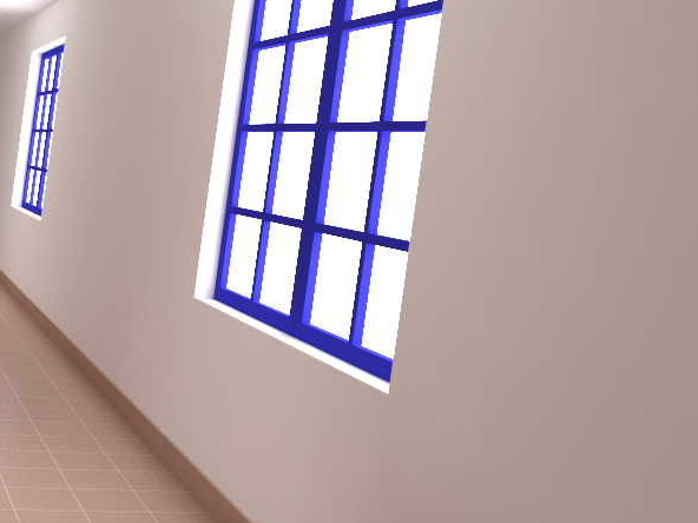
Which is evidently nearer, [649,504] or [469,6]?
[649,504]

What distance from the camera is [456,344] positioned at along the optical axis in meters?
2.49

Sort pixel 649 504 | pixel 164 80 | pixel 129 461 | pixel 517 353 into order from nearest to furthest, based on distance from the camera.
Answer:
pixel 649 504 < pixel 517 353 < pixel 129 461 < pixel 164 80

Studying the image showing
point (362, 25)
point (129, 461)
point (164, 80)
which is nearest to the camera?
point (362, 25)

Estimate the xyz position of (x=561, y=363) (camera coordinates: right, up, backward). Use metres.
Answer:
(0.42, -0.20, -2.14)

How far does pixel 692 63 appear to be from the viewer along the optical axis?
6.22 feet

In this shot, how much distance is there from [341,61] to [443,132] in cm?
93

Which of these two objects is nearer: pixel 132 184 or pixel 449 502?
pixel 449 502

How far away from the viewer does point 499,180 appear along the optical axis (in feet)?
7.86

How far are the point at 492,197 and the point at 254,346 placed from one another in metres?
1.44

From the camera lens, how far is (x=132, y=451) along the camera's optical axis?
14.6ft

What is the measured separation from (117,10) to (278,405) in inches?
144

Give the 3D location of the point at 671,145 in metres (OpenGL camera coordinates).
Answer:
(0.57, 0.21, -1.93)

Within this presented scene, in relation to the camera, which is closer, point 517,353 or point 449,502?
point 517,353

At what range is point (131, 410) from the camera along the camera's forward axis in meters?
4.90

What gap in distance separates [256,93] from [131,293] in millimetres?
1420

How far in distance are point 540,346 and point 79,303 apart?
4.52 m

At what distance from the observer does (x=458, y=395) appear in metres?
2.46

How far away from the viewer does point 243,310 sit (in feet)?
13.1

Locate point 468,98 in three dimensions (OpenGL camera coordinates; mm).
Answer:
(287, 395, -2542)

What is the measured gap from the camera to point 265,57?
4286mm

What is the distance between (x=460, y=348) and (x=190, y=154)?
2360 mm

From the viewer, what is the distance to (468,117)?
99.8 inches
